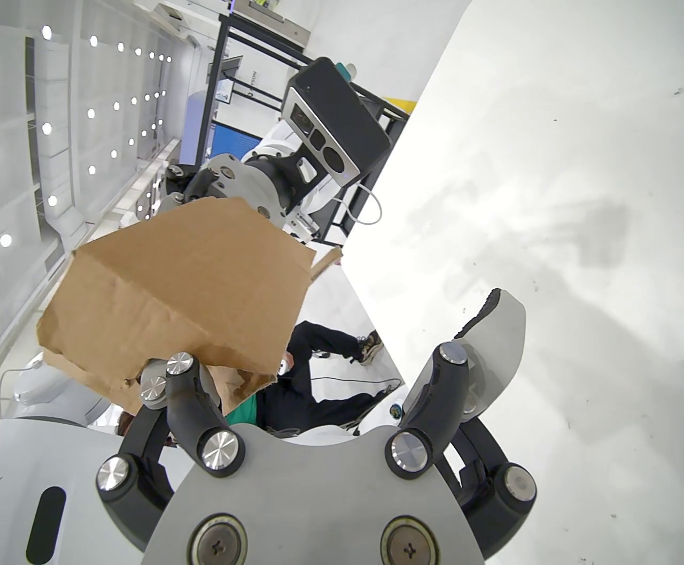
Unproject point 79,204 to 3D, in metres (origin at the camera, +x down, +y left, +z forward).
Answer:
(-1.240, 3.948, 4.089)

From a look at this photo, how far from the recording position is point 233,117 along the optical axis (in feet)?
12.365

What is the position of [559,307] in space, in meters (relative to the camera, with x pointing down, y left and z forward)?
(0.031, -0.256, 0.255)

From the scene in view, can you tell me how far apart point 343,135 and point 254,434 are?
5.77 inches

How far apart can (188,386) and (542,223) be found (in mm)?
373

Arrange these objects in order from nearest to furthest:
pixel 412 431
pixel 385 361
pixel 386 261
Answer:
pixel 412 431
pixel 386 261
pixel 385 361

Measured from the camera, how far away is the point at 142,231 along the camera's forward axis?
4.28 inches

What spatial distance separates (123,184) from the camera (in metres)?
4.907

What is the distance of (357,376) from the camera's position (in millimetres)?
1553

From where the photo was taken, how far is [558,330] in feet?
0.830

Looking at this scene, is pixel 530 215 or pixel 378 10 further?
pixel 378 10

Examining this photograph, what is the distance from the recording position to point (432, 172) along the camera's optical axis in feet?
1.455

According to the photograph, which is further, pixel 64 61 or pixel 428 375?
pixel 64 61

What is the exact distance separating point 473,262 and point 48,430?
23.11 inches

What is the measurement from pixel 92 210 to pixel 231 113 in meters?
2.966

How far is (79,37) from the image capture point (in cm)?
314.6

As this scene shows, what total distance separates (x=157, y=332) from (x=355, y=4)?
3780 millimetres

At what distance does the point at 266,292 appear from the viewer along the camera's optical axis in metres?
0.134

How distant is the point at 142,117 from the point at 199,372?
673.8cm

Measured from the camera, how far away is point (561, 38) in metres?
0.264

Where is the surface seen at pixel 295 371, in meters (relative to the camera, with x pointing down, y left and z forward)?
(0.455, 0.139, 1.274)

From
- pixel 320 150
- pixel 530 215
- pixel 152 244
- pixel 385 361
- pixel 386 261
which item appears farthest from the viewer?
pixel 385 361
